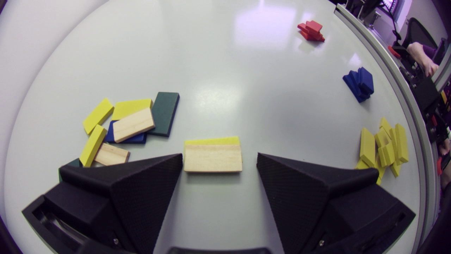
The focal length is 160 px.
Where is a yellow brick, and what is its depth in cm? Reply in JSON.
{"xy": [211, 140], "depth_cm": 12.3}
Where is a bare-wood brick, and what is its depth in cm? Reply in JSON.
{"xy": [212, 159], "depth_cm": 11.3}
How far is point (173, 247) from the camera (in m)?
0.082
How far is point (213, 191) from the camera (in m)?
0.105
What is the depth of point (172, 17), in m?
0.241
